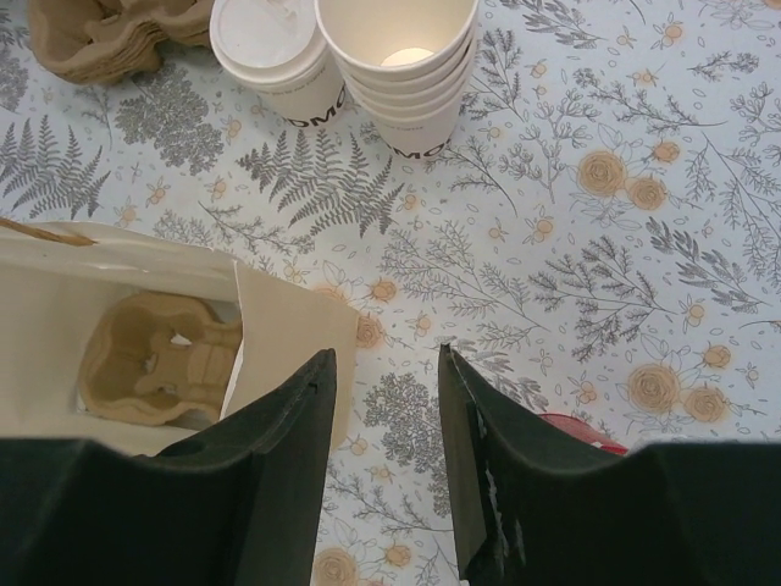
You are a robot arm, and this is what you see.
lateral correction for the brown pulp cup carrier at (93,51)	left
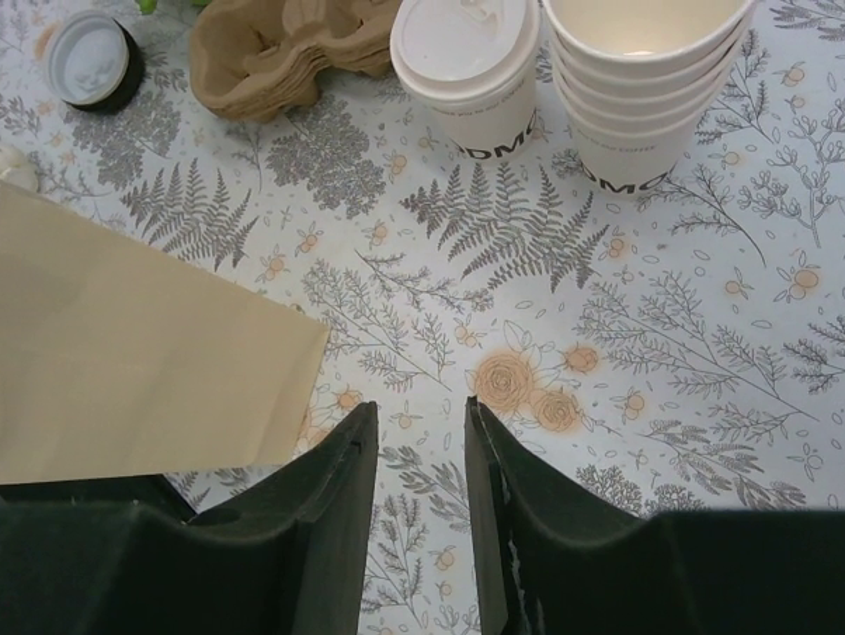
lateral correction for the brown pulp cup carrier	left
